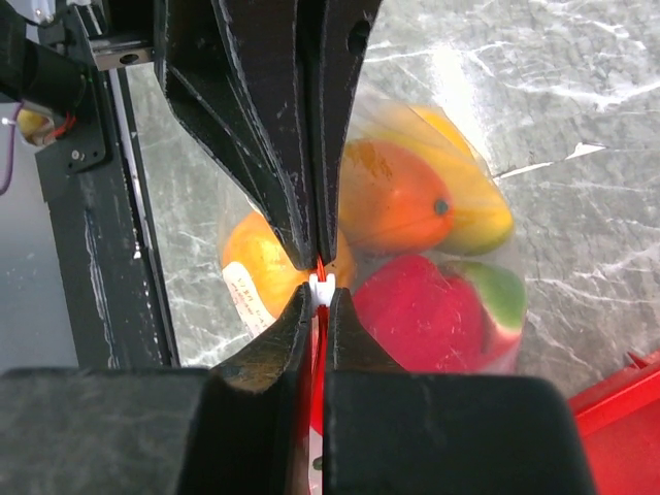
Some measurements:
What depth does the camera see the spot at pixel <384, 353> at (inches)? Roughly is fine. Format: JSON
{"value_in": 3}

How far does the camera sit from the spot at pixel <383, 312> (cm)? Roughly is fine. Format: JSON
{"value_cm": 16}

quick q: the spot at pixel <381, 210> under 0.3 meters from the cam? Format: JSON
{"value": true}

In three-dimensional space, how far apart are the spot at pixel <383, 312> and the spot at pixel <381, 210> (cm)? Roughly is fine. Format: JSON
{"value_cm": 5}

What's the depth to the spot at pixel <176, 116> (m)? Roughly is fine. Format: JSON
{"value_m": 0.14}

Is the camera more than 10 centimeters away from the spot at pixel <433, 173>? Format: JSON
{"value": true}

